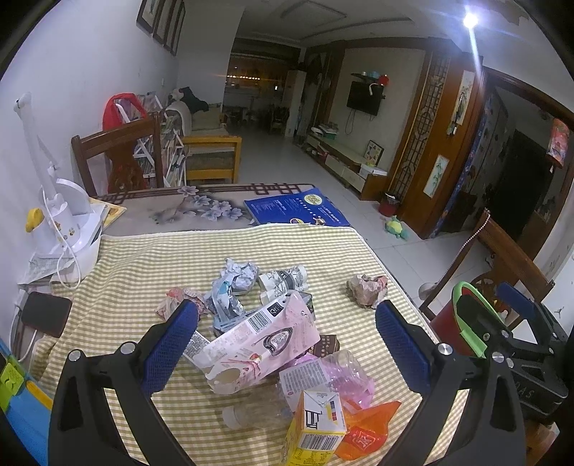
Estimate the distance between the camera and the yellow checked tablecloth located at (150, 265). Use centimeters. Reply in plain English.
The distance from the camera to the yellow checked tablecloth located at (150, 265) is 37.3 centimetres.

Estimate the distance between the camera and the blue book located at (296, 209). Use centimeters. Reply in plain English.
The distance from the camera to the blue book located at (296, 209) is 61.5 centimetres.

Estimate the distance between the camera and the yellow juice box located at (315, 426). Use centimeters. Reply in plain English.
The distance from the camera to the yellow juice box located at (315, 426) is 13.0 centimetres.

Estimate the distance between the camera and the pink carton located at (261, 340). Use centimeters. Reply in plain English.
The distance from the camera to the pink carton located at (261, 340) is 23.1 centimetres.

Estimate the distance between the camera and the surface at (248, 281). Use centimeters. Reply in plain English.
The distance from the camera to the surface at (248, 281) is 35.5 centimetres.

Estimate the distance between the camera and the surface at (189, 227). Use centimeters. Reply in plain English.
The distance from the camera to the surface at (189, 227) is 49.3 centimetres.

